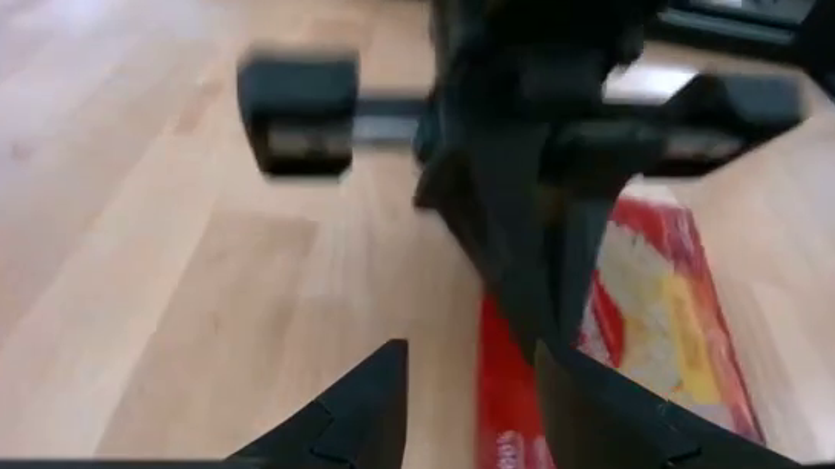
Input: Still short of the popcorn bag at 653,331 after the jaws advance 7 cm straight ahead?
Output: yep
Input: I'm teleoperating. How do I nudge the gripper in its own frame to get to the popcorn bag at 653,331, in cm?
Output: right by 8.3 cm, then down by 3.4 cm, then forward by 8.9 cm
